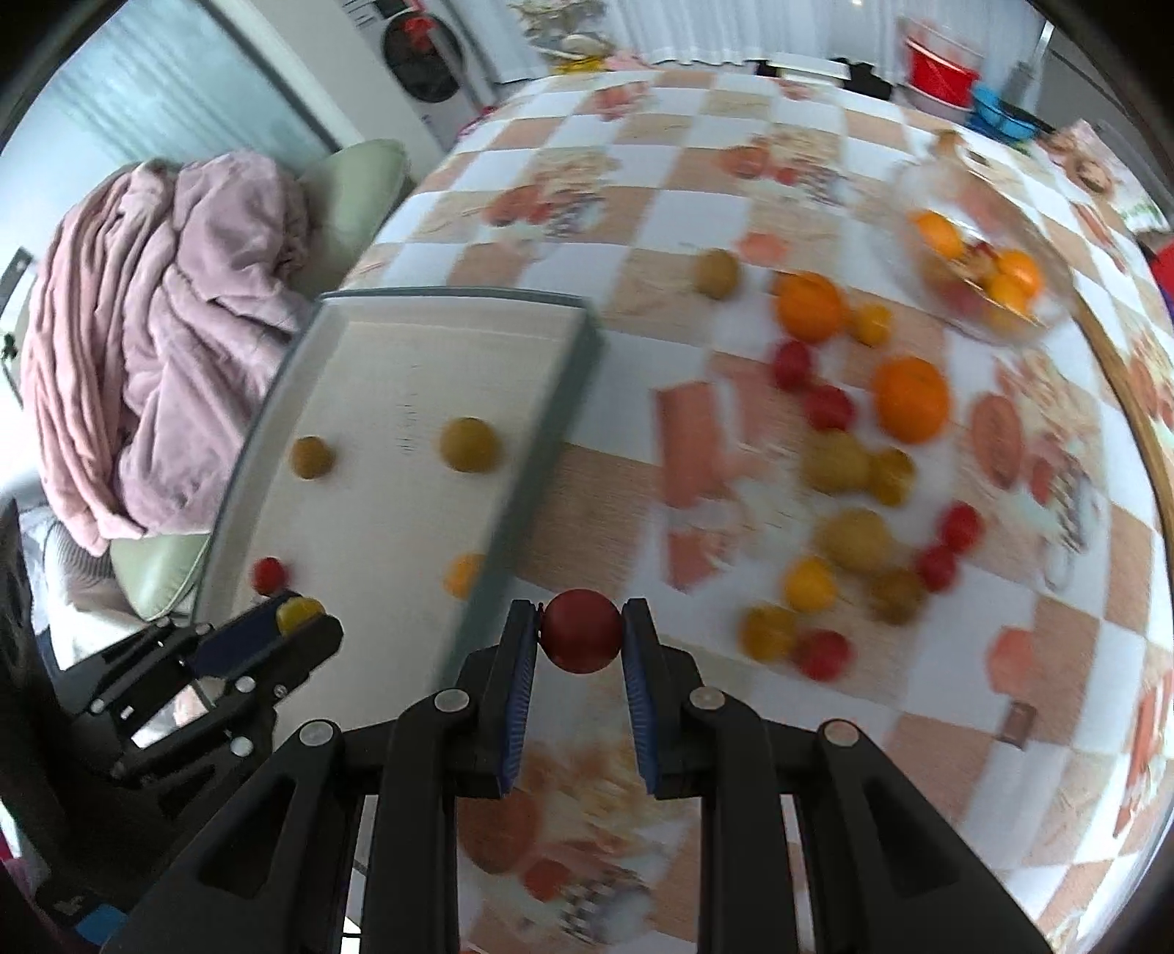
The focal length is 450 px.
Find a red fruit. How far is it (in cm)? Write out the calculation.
Pixel: (582, 630)
Edge pixels: (581, 588), (581, 674)
Apparent span = 674 - 588 = 86 px
True span ≈ 2.4 cm
Distance = focal length × true span / apparent span = 450 × 2.4 / 86 = 12.6 cm
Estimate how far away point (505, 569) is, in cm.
18.8
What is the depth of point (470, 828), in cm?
16.7
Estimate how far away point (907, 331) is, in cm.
17.4
